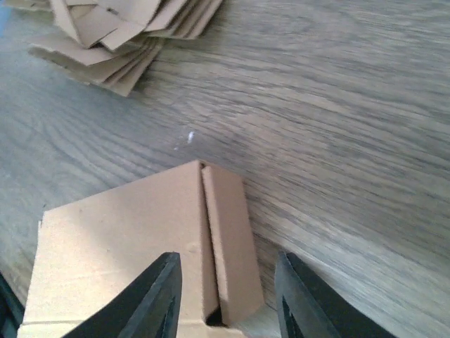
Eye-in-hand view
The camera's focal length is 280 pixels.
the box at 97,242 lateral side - left
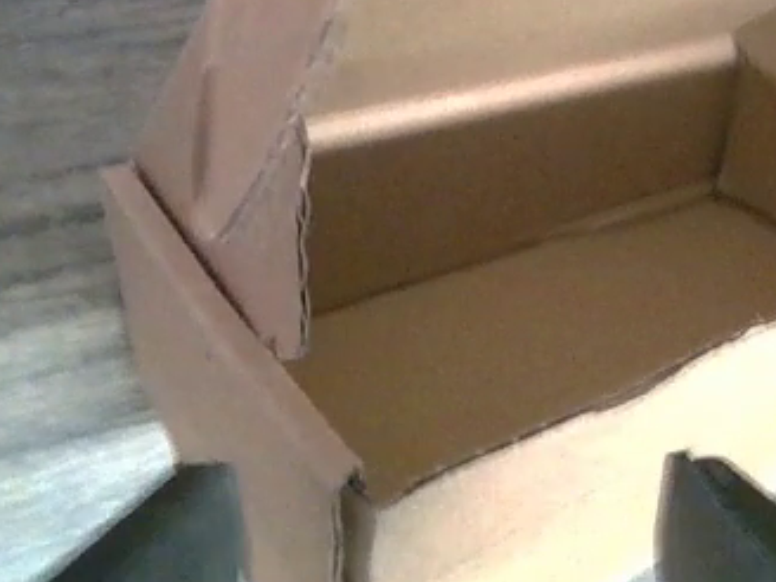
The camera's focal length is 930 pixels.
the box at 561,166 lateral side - right
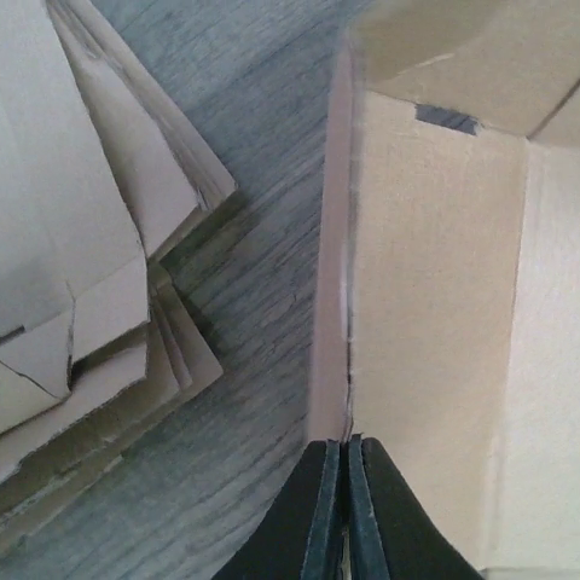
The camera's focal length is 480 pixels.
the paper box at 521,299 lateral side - right
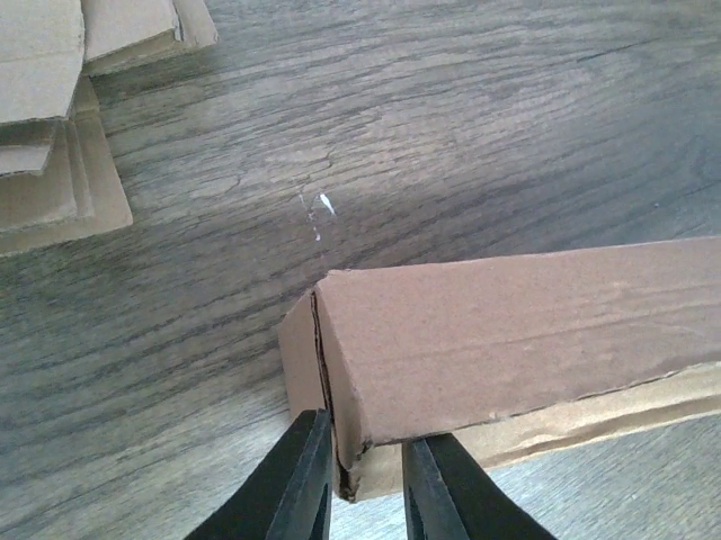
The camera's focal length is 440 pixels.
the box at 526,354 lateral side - right
